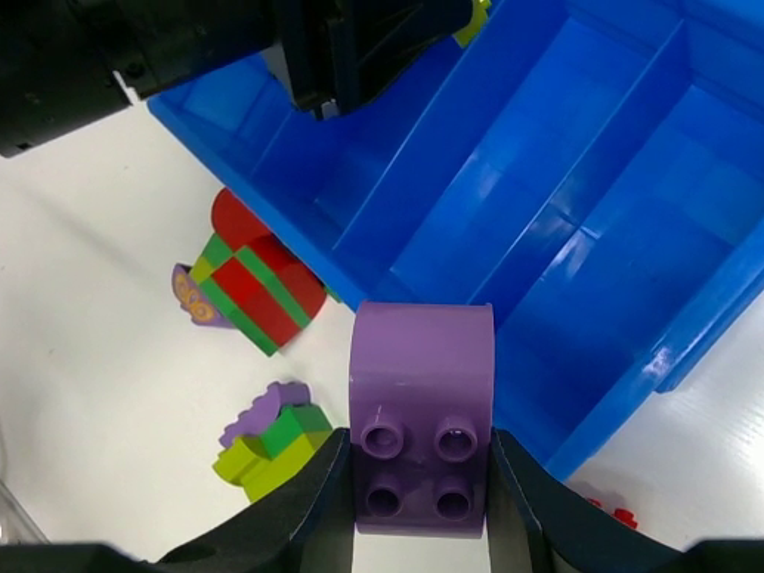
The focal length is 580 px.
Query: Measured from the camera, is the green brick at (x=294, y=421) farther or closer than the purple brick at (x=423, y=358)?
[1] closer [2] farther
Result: [2] farther
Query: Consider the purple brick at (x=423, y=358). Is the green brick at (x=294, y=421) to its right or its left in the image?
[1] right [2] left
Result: [2] left
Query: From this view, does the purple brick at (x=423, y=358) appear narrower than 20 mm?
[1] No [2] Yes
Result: [1] No
